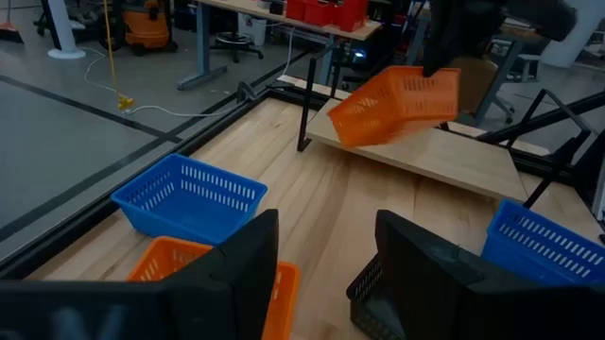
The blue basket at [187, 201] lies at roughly 43.7 cm from the camera.
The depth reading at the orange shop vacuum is 319.7 cm.
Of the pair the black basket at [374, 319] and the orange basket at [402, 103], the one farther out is the orange basket.
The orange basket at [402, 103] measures 8.0 cm across.
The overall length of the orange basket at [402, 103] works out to 17.1 cm.
